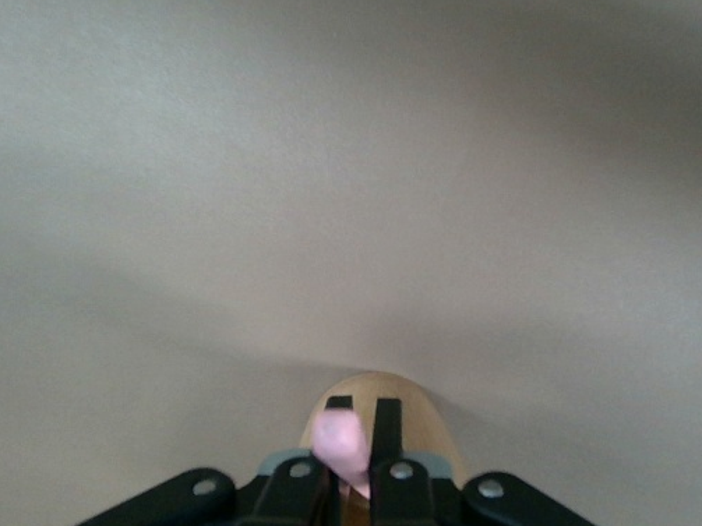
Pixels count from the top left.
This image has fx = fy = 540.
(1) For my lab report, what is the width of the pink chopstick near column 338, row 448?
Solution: Approximately 0.014 meters.
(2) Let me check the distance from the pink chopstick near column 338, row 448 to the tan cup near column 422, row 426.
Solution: Approximately 0.170 meters.
